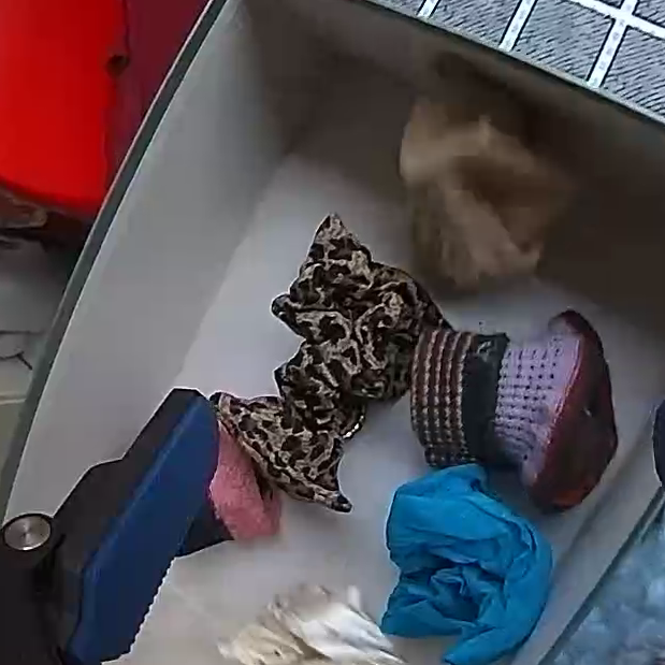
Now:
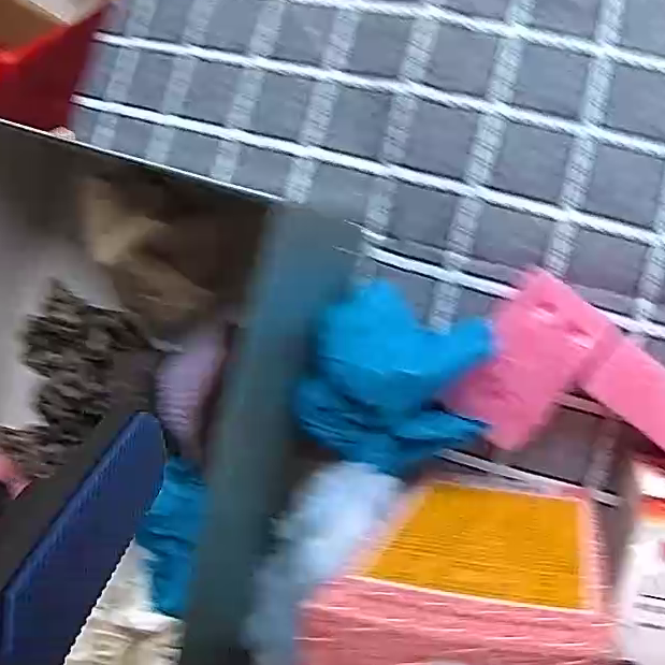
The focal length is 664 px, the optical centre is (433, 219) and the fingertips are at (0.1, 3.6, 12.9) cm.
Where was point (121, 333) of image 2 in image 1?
[412, 297]
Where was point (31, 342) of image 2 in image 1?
[305, 290]
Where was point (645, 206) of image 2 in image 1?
out of view
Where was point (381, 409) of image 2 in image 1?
out of view
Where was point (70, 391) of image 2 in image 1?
[346, 363]
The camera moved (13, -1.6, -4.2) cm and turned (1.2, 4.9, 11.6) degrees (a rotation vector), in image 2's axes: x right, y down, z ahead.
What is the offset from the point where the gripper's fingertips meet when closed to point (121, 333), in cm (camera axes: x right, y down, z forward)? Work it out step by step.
In image 1: (412, 297)
Lens distortion: too large to triangulate
Depth ≈ 29.9 cm
Right of the camera ≈ -15.4 cm
Down from the camera ≈ 5.7 cm
From the fingertips = (right, down, depth) - fingertips = (-15.4, 5.7, 29.9) - (0.1, 3.6, 12.9) = (-15.5, 2.1, 17.0) cm
Between the fingers? no
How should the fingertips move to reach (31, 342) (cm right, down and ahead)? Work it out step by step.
In image 1: (305, 290)
Lens distortion: too large to triangulate
Depth ≈ 26.9 cm
Right of the camera ≈ -19.0 cm
Down from the camera ≈ 5.8 cm
From the fingertips = (right, down, depth) - fingertips = (-19.0, 5.8, 26.9) - (0.1, 3.6, 12.9) = (-19.1, 2.2, 14.0) cm
Between the fingers? no
